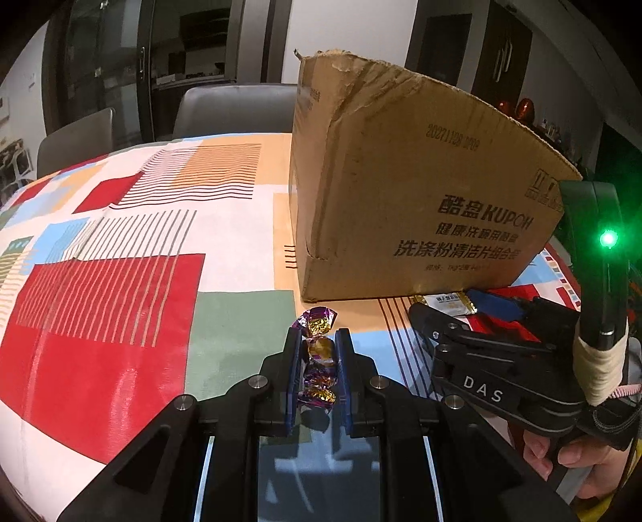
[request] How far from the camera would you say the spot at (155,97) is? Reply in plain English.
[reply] It's roughly 1948 mm from the lens.
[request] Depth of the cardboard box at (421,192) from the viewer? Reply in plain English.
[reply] Maybe 110 mm.
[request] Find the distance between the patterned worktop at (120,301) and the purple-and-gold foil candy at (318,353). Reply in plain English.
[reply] I get 158 mm.
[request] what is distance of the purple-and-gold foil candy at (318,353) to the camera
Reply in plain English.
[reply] Roughly 108 mm.
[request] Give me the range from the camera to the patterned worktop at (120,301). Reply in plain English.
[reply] Close to 145 mm.
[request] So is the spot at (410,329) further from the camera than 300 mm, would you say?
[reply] no
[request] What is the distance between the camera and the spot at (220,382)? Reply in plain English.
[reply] 124 mm, roughly.
